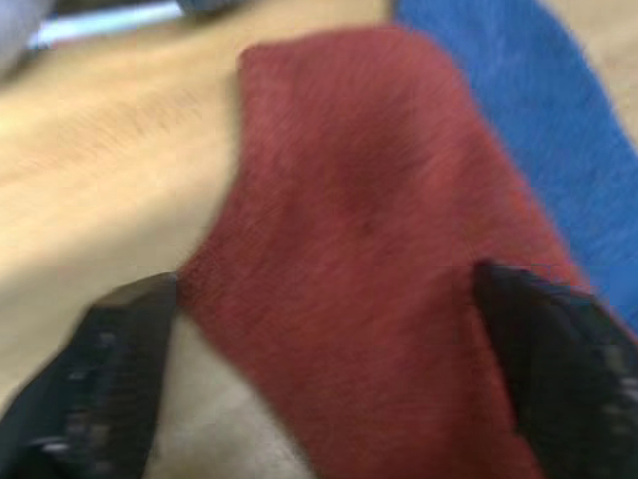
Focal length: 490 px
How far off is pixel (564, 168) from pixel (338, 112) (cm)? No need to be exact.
7
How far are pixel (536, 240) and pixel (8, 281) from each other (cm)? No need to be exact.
12
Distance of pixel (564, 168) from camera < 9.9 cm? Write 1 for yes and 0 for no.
0
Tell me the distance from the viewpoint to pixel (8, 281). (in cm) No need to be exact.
10
